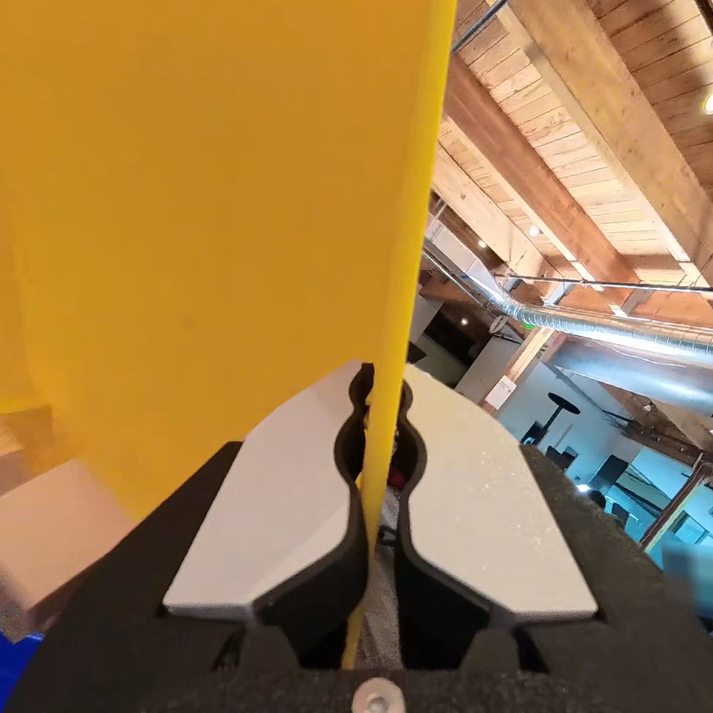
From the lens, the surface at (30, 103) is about 194 millimetres away.
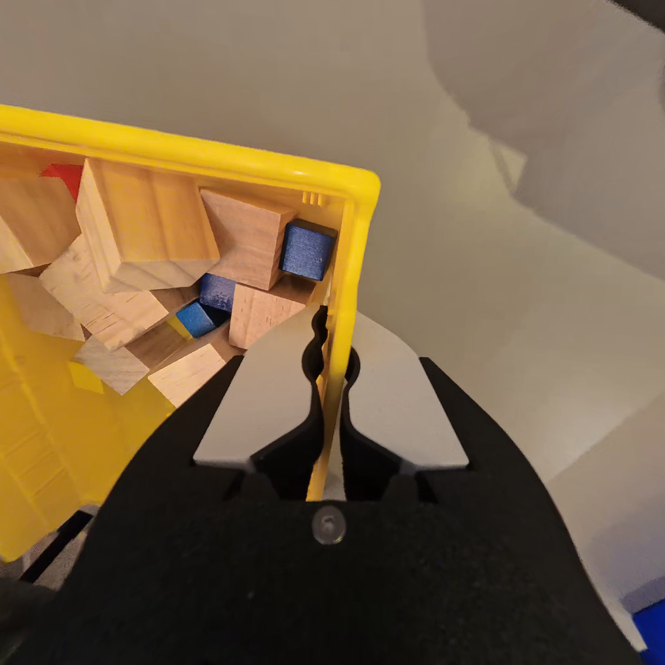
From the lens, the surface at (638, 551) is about 265 millimetres away.
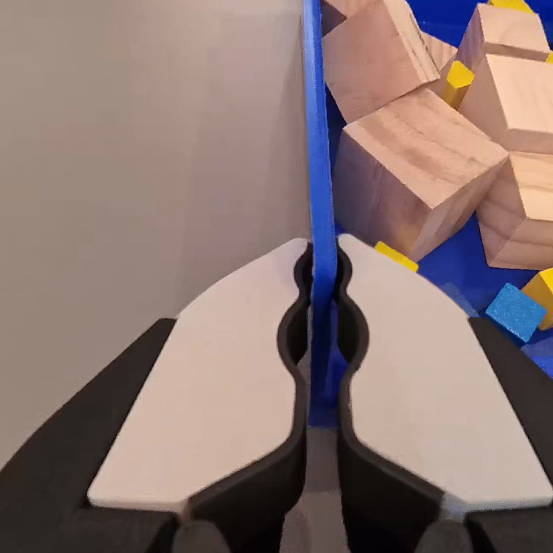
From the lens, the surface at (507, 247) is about 203 millimetres away.
